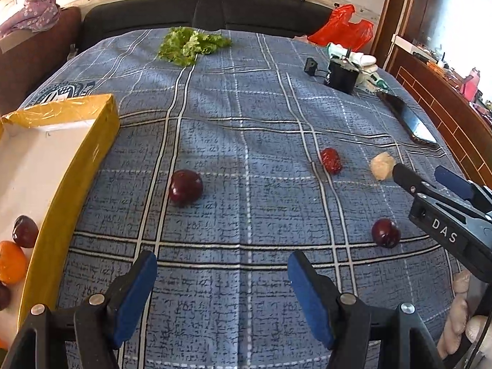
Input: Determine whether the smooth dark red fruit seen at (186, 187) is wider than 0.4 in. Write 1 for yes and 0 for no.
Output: 1
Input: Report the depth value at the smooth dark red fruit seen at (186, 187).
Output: ~6.6 in
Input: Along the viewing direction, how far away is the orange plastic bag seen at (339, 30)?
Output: ~29.6 in
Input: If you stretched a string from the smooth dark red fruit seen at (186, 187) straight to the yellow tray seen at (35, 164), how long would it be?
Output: ~7.9 in
